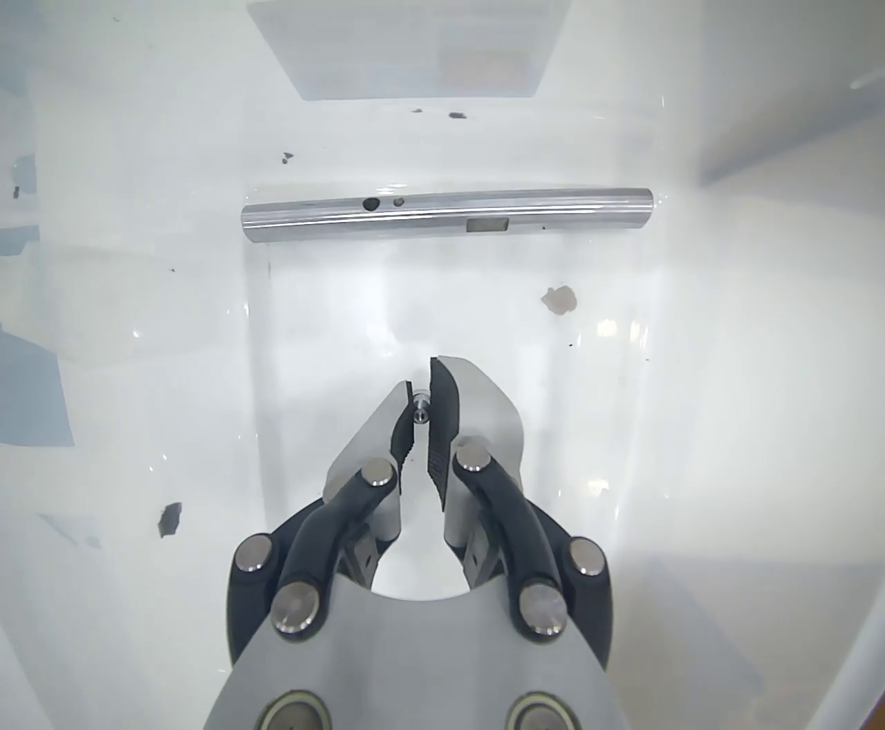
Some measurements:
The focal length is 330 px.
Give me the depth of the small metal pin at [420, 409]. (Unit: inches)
Depth: 4.7 inches.
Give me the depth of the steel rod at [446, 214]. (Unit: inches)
Depth: 5.2 inches.
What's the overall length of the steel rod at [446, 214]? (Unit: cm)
Maybe 16.6 centimeters.
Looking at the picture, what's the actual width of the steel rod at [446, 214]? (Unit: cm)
Probably around 1.6 centimeters.
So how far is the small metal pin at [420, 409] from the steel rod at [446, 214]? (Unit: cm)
Straight line: 7.7 centimeters.
